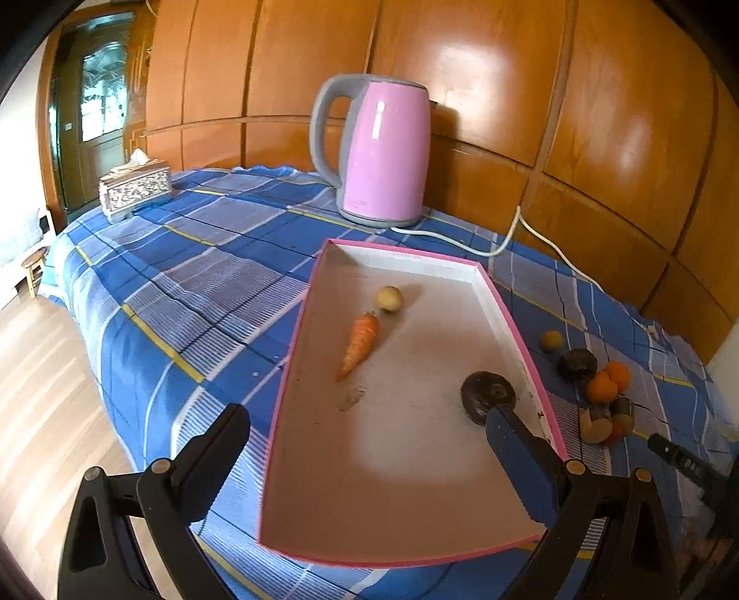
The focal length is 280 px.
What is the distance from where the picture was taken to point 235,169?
691 mm

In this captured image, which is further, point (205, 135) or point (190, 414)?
point (205, 135)

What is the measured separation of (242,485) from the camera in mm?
148

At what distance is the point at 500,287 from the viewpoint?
1.158 feet

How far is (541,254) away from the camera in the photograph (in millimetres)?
468

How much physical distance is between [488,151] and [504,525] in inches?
22.88

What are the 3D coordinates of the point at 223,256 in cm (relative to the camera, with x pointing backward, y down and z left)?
(-32.2, -8.3, 18.2)

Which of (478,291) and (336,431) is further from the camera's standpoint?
(478,291)

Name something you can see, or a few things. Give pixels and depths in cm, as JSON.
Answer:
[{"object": "pink-rimmed tray", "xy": [296, 369], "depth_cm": 19.2}]

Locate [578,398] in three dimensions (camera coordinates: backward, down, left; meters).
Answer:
(-0.228, 0.080, -0.222)

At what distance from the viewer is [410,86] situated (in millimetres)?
295

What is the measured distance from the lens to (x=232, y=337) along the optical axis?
221 mm

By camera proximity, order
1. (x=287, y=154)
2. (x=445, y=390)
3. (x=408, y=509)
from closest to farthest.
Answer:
(x=408, y=509) → (x=445, y=390) → (x=287, y=154)

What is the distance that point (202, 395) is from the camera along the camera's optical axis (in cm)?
17.8

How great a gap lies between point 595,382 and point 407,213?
0.358m

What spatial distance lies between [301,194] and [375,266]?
12.09 inches

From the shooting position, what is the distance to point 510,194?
47.3 cm

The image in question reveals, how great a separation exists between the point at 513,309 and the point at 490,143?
0.353m
